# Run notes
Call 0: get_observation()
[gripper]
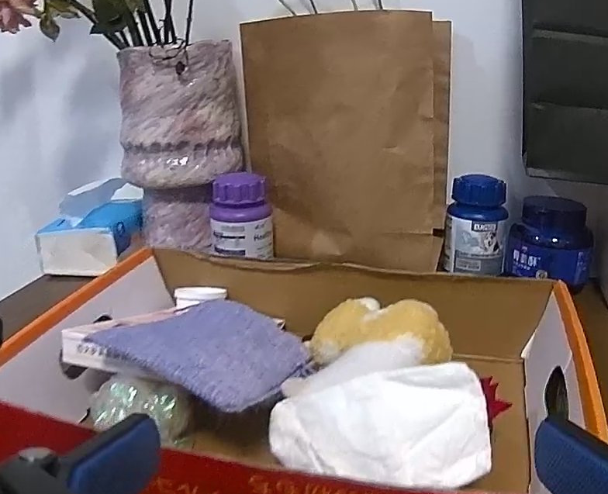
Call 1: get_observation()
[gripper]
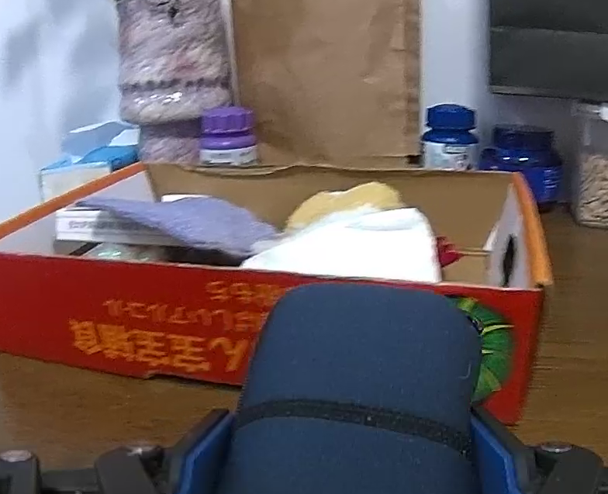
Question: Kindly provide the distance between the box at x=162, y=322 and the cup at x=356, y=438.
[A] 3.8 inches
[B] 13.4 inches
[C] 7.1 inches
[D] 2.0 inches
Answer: C

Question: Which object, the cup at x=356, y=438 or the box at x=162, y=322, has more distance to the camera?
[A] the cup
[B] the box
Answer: B

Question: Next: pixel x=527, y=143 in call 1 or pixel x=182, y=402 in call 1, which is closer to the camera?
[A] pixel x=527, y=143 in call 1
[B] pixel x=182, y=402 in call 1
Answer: B

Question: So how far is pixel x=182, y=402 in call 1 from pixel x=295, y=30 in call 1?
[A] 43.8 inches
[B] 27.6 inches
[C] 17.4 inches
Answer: C

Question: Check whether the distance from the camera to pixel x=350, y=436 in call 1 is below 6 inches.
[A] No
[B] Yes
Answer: B

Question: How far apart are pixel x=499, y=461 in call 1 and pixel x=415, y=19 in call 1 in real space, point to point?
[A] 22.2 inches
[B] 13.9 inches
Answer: A

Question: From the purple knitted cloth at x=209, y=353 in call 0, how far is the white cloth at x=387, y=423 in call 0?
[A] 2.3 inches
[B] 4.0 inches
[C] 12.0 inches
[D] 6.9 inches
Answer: B

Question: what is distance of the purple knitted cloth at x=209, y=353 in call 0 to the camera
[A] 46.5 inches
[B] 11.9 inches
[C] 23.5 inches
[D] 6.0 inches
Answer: B

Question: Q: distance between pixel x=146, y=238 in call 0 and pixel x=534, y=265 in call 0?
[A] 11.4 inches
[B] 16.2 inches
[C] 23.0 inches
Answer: B

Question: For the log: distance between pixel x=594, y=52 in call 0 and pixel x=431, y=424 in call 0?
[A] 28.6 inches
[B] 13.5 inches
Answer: B

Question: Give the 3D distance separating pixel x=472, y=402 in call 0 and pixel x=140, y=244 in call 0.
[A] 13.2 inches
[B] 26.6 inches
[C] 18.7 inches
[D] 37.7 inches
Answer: C

